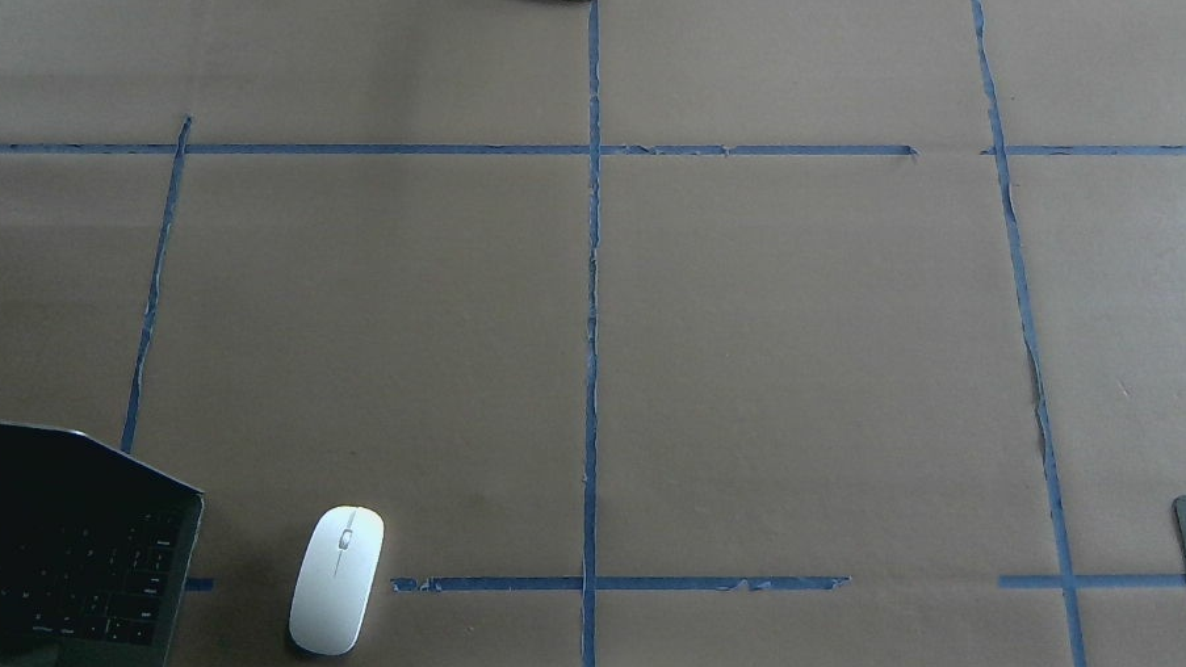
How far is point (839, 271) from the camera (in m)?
0.86
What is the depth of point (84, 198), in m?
0.87
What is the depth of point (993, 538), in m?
0.77
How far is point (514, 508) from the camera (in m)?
0.78
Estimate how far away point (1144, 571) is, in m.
0.76
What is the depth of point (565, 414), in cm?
80.7
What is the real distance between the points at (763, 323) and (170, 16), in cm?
67.7
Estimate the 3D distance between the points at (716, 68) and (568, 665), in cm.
57.2
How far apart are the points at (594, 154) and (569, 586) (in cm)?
39.8
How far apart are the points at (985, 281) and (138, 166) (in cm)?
81.6
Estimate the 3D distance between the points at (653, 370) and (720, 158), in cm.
22.3
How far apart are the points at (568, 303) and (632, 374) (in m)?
0.09
